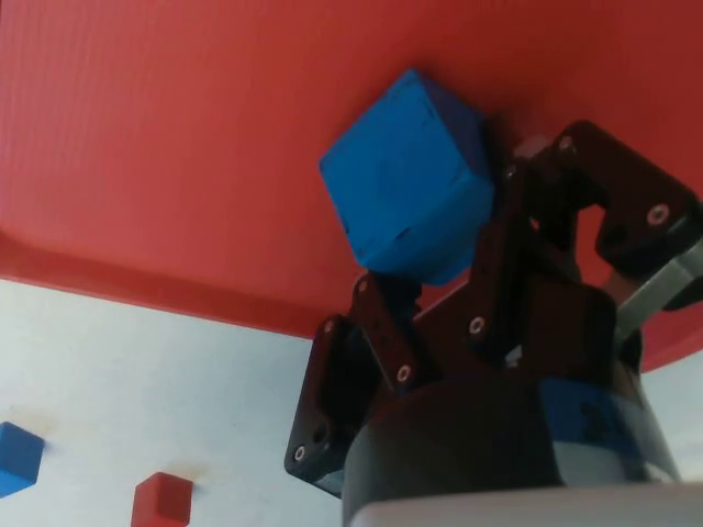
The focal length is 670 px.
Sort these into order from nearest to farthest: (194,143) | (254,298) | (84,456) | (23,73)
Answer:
(23,73)
(194,143)
(254,298)
(84,456)

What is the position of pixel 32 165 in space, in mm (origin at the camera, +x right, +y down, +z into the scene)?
(-122, -42, 256)

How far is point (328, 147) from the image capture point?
0.862 ft

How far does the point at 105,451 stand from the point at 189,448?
0.051m

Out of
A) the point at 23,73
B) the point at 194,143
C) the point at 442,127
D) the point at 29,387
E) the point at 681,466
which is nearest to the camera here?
the point at 442,127

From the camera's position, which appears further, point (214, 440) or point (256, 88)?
point (214, 440)

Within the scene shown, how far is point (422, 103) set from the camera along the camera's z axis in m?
0.216

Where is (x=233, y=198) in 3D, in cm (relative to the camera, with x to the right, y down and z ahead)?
(-5.0, -3.2, 27.7)

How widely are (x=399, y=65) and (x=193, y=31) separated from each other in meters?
0.071

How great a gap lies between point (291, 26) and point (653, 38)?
0.424 ft

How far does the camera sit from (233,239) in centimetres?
29.5

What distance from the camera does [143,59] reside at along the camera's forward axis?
0.749ft

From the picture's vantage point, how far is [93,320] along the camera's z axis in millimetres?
327

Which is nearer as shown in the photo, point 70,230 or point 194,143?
point 194,143

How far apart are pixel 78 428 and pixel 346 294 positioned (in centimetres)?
19.1

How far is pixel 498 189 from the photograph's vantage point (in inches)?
8.04

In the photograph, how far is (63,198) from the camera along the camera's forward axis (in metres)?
0.269

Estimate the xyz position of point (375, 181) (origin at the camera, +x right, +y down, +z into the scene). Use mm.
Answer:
(7, -31, 223)

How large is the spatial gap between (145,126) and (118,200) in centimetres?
3.9

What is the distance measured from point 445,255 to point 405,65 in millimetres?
71

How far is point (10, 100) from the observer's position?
235 millimetres

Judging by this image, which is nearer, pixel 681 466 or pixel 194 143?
pixel 194 143

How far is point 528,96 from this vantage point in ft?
0.835
